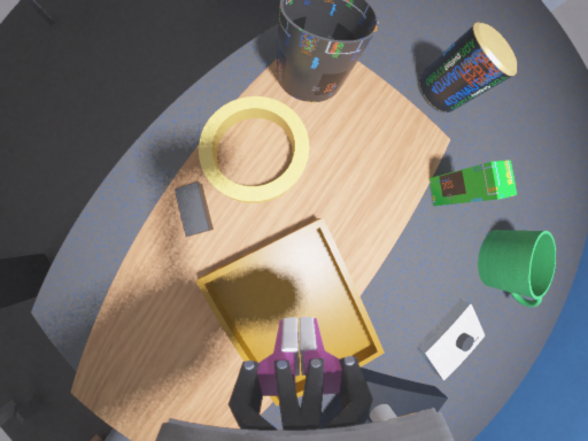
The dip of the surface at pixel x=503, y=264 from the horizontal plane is 90°.
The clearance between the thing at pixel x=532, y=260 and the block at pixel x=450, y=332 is 5cm.
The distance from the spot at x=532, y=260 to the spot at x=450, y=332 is 16cm.
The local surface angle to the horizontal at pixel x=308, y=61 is 89°.
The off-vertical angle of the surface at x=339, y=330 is 90°.
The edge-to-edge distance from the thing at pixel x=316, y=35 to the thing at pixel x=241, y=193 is 2cm.
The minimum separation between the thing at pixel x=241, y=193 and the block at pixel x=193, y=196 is 1cm.
